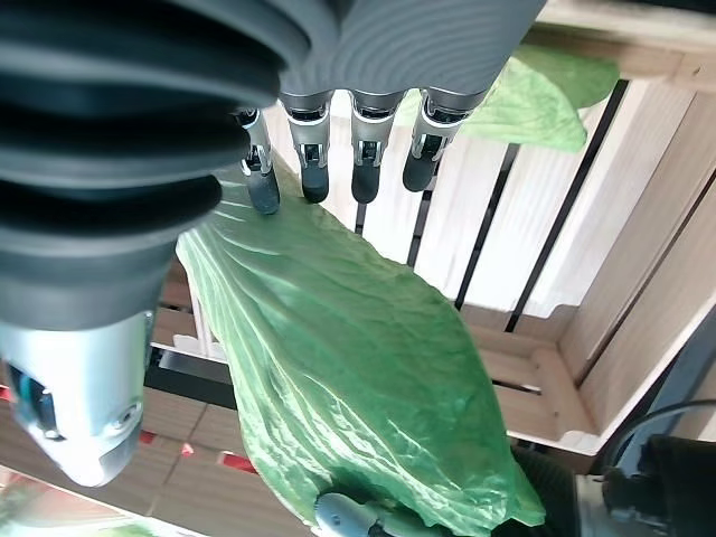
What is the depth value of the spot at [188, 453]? 17.0 in
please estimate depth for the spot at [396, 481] 5.6 in
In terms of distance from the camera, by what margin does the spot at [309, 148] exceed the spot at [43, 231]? 3.7 in
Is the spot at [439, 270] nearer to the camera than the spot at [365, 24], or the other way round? The spot at [365, 24]
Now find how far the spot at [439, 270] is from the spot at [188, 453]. 15.8 in
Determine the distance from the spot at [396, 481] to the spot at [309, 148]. 5.5 in
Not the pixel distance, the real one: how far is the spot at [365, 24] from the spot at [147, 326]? 2.9 in
